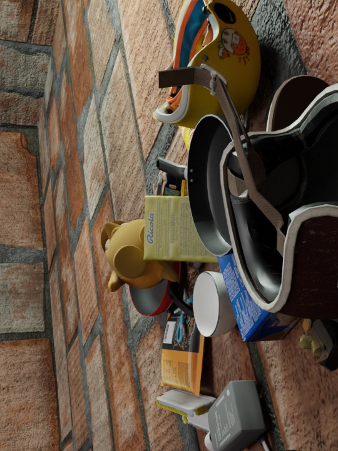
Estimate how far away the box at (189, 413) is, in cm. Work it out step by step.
Edges: (155, 400), (208, 411)
Actual span ≈ 10.5 cm
Span in the image = √((208 - 155)² + (411 - 400)²) = 54 px
Focal length ≈ 570 px
Distance from the camera = focal length · actual span / span in the image = 570 · 10.5 / 54 = 110.8 cm
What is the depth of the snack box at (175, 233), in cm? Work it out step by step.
Edges: (143, 257), (216, 257)
Actual span ≈ 13.1 cm
Span in the image = 216 - 143 = 73 px
Distance from the camera = focal length · actual span / span in the image = 570 · 13.1 / 73 = 102.3 cm
